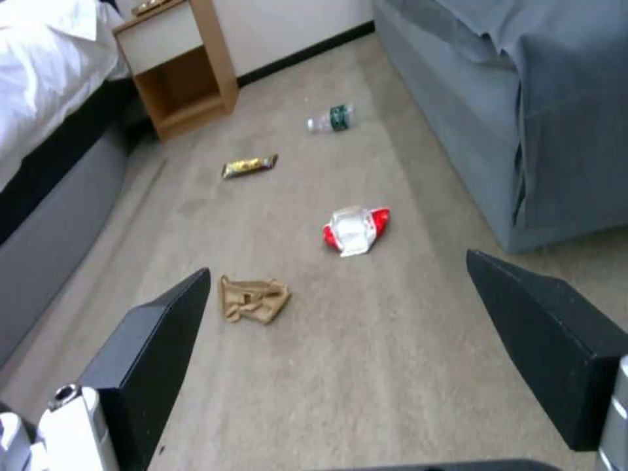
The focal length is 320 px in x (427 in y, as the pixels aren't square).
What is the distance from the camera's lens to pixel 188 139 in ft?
5.198

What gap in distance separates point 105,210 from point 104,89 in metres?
0.452

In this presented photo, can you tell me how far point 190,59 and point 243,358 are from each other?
1.549 meters

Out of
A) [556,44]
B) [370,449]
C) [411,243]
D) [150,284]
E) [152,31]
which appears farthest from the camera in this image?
[152,31]

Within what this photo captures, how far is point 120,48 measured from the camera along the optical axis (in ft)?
4.765

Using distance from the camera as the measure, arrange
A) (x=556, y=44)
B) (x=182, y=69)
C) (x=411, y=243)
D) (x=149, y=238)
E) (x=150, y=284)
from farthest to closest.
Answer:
(x=182, y=69)
(x=149, y=238)
(x=150, y=284)
(x=411, y=243)
(x=556, y=44)

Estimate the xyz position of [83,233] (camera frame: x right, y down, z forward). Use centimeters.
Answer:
(-81.9, 0.3, 113.7)

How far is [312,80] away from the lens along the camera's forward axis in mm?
1576

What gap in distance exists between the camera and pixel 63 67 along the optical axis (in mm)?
1141

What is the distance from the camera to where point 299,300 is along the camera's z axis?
0.689 meters

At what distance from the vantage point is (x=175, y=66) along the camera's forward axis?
5.864 ft

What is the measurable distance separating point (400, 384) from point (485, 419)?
12.1 centimetres

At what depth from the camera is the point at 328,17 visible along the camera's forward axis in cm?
175.3

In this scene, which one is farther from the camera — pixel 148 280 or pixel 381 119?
pixel 381 119

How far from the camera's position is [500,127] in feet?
1.574

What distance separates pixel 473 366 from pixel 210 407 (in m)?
0.452

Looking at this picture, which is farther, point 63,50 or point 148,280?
point 63,50

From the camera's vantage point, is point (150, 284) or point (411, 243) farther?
point (150, 284)

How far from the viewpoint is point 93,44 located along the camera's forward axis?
4.182 ft

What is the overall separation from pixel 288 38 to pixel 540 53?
1.595 m

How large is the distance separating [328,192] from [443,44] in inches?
16.06

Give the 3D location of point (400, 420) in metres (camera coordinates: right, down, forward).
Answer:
(0.127, 0.209, 0.475)

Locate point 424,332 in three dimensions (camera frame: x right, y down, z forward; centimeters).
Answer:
(18.9, 13.0, 55.5)
